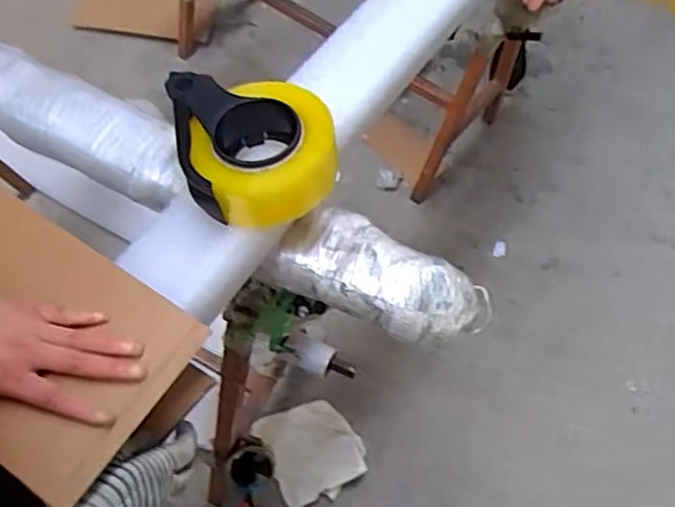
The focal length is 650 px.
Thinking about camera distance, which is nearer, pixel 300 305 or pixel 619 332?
pixel 300 305

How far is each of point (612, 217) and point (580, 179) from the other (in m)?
0.141

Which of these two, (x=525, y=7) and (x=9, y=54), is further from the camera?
(x=525, y=7)

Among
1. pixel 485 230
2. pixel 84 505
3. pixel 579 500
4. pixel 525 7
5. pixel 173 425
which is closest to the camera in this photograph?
pixel 84 505

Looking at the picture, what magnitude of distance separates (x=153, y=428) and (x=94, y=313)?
124 mm

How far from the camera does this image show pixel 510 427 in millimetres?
1431

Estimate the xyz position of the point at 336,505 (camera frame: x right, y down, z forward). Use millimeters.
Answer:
(-3, 520, 1339)

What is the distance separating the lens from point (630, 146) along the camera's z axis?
186.3 centimetres

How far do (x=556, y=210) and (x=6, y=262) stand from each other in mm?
1494

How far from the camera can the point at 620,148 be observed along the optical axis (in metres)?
1.860

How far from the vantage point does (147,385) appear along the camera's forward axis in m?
0.501

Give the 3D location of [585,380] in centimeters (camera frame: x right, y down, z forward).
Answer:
(56.9, 29.0, 148.6)

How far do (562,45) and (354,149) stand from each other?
0.786m

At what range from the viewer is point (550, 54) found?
1961mm

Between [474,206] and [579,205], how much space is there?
286mm

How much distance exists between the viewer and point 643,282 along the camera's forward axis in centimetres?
162.4

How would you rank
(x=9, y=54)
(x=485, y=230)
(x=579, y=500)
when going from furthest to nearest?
1. (x=485, y=230)
2. (x=579, y=500)
3. (x=9, y=54)

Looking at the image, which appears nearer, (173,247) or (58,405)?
(58,405)

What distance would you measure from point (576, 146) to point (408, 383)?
0.892m

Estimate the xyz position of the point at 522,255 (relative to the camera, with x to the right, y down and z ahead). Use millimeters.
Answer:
(472, 5, 1661)

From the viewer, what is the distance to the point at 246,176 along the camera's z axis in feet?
1.816

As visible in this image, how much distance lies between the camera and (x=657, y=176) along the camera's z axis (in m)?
1.803

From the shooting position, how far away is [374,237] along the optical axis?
2.131ft
